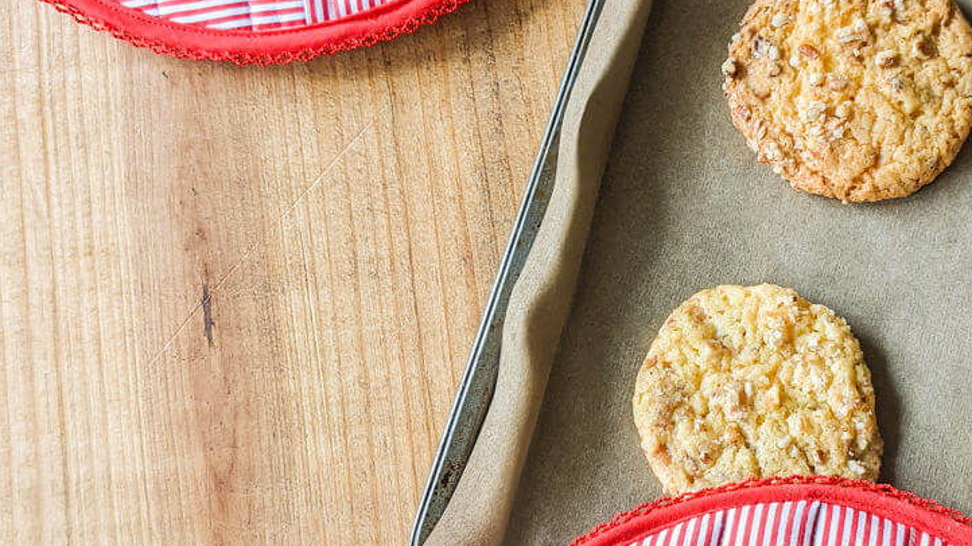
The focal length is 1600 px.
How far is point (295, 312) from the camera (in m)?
0.47
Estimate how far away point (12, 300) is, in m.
0.48
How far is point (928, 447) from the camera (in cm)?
46.4
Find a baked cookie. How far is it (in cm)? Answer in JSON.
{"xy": [854, 75], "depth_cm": 46.8}
